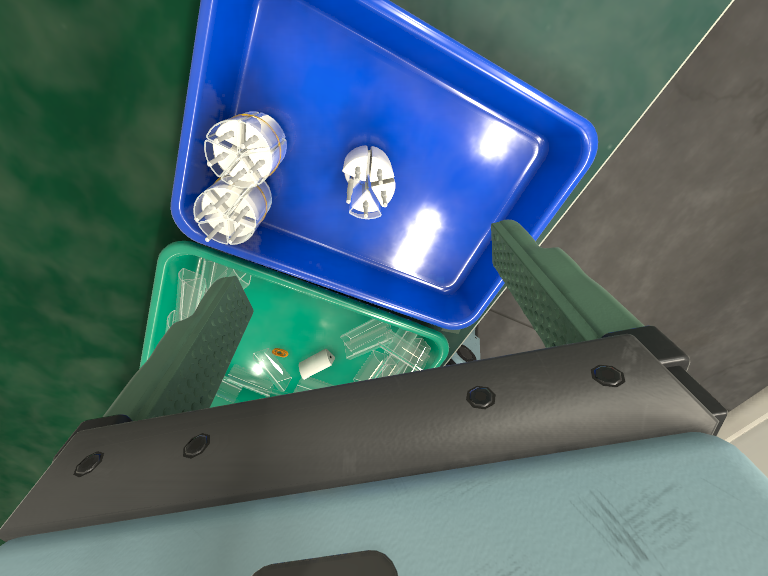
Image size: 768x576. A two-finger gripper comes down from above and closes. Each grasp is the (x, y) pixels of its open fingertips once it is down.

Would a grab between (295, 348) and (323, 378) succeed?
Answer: Yes

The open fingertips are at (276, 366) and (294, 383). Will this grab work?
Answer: No

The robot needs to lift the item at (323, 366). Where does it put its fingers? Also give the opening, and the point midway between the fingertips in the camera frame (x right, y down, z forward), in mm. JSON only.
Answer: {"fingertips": [[297, 377], [337, 344]], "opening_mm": 74, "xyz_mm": [-81, 88, 419]}

